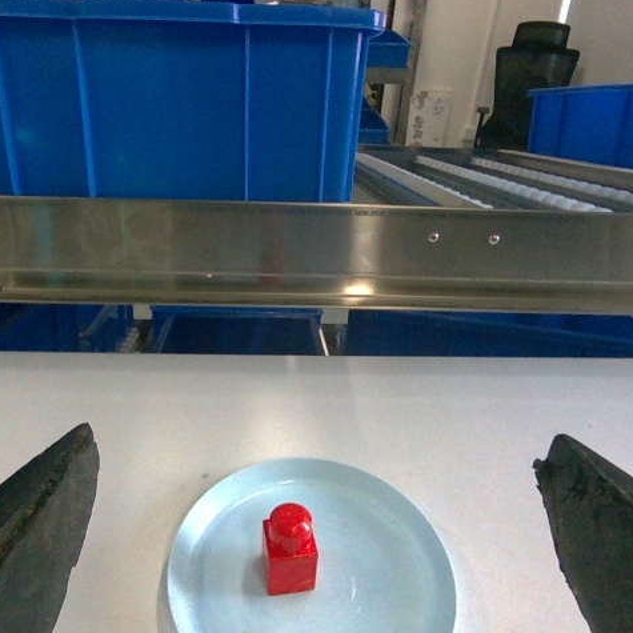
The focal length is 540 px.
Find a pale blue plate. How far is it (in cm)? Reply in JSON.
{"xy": [395, 567], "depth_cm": 35.7}
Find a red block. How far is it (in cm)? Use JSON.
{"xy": [292, 549], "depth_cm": 32.6}
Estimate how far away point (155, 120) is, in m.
0.44
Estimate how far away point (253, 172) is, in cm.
46.4
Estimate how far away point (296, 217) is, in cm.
46.8
